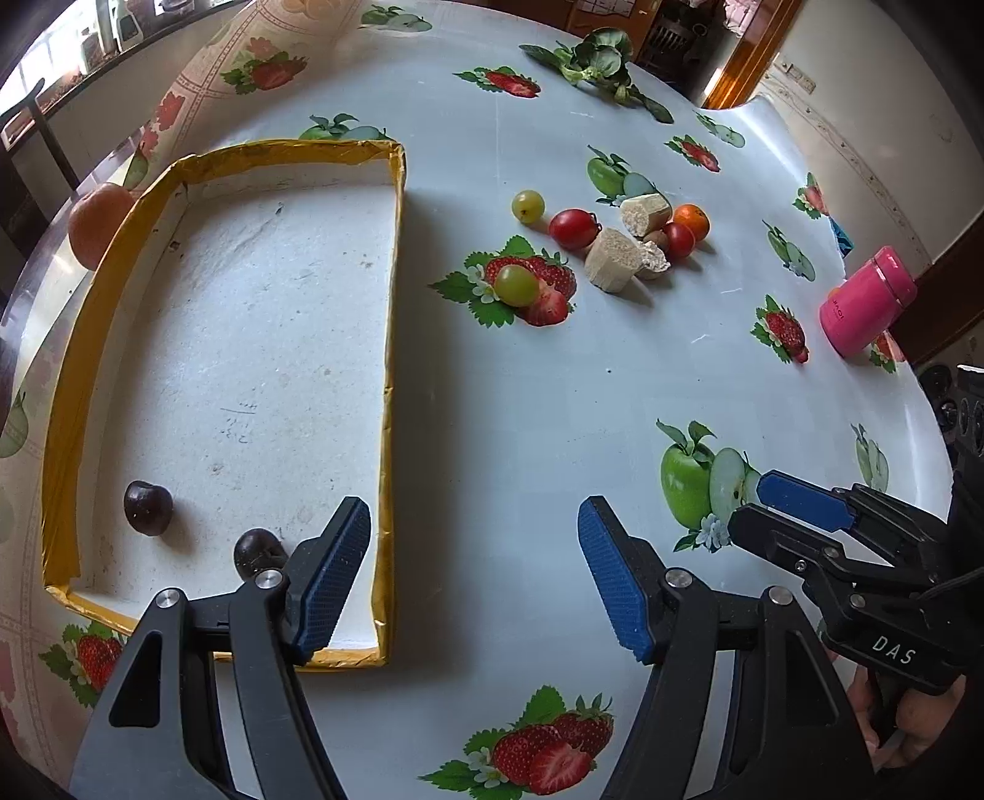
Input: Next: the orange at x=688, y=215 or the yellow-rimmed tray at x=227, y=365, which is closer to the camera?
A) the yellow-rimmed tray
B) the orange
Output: A
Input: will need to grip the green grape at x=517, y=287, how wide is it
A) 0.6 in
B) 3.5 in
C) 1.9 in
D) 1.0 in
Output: D
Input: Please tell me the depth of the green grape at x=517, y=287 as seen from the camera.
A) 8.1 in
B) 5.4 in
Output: A
